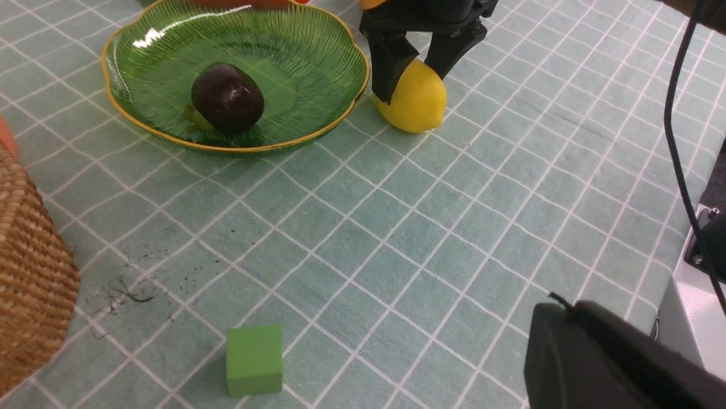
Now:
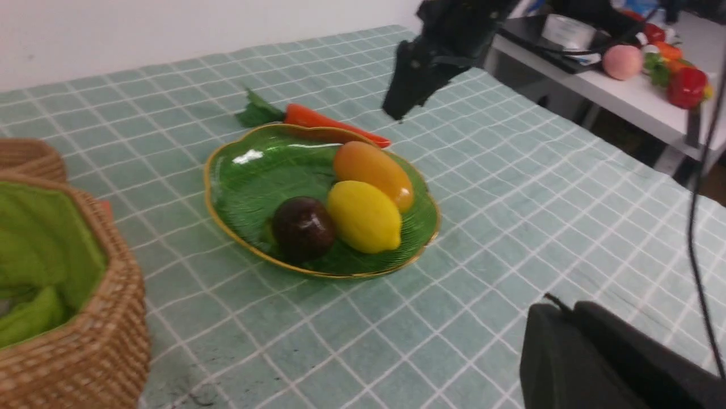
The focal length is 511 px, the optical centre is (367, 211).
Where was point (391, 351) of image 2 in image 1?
[332, 213]
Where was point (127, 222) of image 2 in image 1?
[31, 133]
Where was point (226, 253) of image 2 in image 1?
[143, 147]
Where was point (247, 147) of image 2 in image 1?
[146, 27]
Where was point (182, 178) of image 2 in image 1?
[83, 76]
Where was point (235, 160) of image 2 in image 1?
[135, 44]
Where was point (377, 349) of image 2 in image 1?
[317, 214]
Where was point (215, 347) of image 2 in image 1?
[148, 243]
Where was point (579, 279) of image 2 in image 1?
[526, 108]
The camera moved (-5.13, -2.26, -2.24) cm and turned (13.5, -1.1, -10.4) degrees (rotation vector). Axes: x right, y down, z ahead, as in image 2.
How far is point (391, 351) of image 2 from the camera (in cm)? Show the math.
Match in image 1: (332, 213)
Lens distortion: small
Corrected for the turn = (332, 213) rotated by (-13.5, 1.1, 10.4) degrees = (330, 329)
Shift in x = 330 - 391 = -61 px
Pixels from centre = 330 - 367 = -37 px
Depth = (focal length * move right - pixels from centre * move ahead) / shift = (511 * (-5.13) - (-37) * (-2.24)) / (-61) = (-2621.43 - 82.88) / (-61) = -2704.31 / (-61) = 44.3 cm
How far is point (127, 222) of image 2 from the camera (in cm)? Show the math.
Match in image 1: (31, 133)
Lens distortion: small
Corrected for the turn = (31, 133) rotated by (-13.5, 1.1, 10.4) degrees = (60, 197)
Shift in x = 60 - 127 = -67 px
Pixels from centre = 60 - 367 = -307 px
Depth = (focal length * move right - pixels from centre * move ahead) / shift = (511 * (-5.13) - (-307) * (-2.24)) / (-67) = (-2621.43 - 687.68) / (-67) = -3309.11 / (-67) = 49.4 cm
